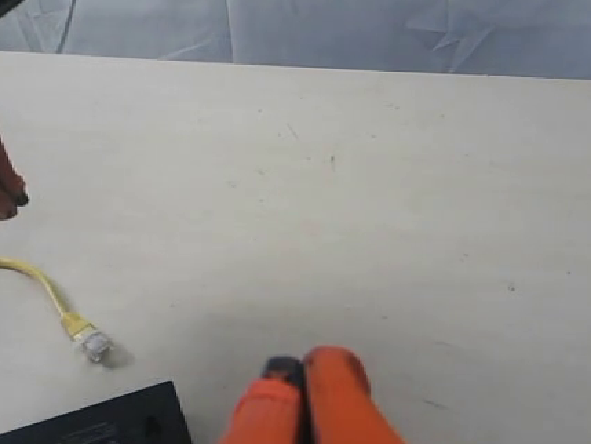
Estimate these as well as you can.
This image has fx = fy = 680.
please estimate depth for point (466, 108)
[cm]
60
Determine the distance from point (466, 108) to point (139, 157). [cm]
29
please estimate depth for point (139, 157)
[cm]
55
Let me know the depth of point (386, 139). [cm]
56
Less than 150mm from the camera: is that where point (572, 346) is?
no
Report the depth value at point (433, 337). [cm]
37
